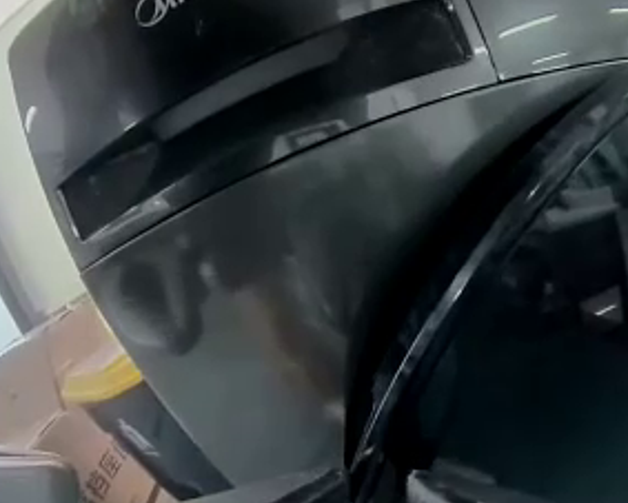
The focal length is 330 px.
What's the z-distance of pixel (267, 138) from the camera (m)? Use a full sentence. Relative to the camera, pixel (267, 138) sits at a depth of 0.133 m.
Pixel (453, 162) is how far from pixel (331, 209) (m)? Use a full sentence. As the crow flies, pixel (331, 209) to pixel (453, 162) is 0.055 m.
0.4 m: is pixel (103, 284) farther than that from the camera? Nope.
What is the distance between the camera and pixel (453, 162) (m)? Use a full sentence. Pixel (453, 162) is at a depth of 0.132 m.
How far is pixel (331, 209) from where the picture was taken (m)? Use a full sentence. Pixel (331, 209) appears at a camera distance of 0.135 m.
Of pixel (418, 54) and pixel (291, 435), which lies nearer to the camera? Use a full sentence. Between pixel (418, 54) and pixel (291, 435), the one more in the foreground is pixel (418, 54).
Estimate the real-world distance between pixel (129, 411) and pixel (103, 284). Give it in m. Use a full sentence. A string stretched from pixel (129, 411) to pixel (103, 284) would measure 0.733 m.
